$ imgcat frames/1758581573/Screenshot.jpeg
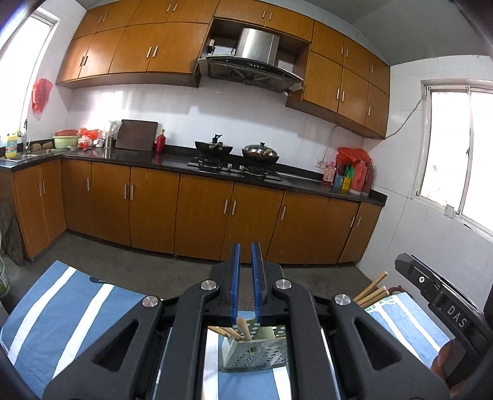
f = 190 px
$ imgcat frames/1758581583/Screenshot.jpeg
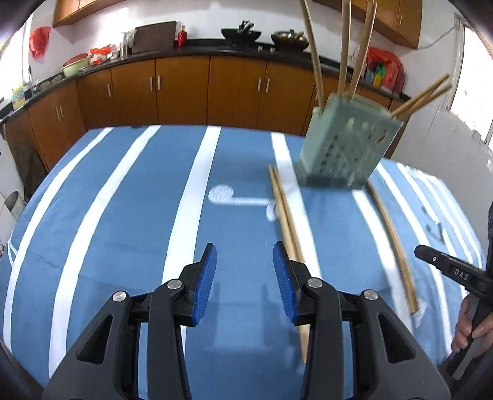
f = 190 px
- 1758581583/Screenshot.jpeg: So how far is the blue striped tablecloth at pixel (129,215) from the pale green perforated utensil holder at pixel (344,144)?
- That's roughly 0.29 m.
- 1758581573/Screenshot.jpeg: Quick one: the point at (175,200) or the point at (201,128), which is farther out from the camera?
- Probably the point at (201,128).
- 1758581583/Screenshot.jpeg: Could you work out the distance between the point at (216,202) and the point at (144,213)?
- About 0.09 m apart.
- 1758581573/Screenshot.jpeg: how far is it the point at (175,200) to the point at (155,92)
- Around 1.14 m, point to point.
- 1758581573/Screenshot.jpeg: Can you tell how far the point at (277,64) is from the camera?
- That's 1.59 m.
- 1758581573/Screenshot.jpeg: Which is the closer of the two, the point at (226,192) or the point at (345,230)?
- It's the point at (226,192).
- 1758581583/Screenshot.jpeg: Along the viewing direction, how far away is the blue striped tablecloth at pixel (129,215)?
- Its depth is about 0.20 m.
